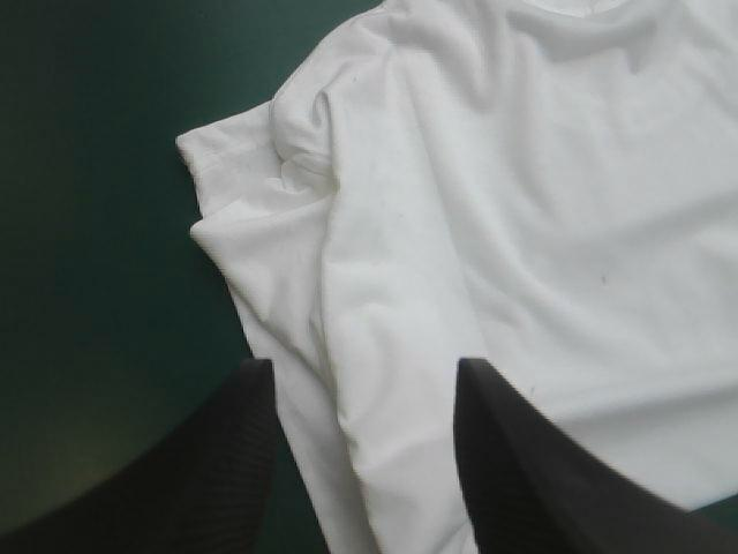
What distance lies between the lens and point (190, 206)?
0.314 meters

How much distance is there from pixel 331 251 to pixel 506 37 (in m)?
0.166

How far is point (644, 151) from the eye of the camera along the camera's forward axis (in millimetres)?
330

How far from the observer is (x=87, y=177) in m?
0.314

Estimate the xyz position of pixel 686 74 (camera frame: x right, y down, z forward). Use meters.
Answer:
(0.191, -0.103, 0.341)

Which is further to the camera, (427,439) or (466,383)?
(427,439)

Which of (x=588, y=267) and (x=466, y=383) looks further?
(x=588, y=267)

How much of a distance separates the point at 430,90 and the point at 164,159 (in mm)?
155

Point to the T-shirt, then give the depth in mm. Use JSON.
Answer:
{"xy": [520, 207], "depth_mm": 319}

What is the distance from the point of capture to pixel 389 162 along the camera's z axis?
310mm

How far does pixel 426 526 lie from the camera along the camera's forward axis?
9.87 inches

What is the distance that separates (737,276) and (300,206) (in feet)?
0.807

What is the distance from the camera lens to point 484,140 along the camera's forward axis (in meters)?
0.325

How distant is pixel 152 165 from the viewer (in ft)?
1.039

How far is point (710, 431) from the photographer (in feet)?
1.003

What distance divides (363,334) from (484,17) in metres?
0.199

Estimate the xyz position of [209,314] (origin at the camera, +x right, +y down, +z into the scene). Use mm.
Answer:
(-83, 35, 304)
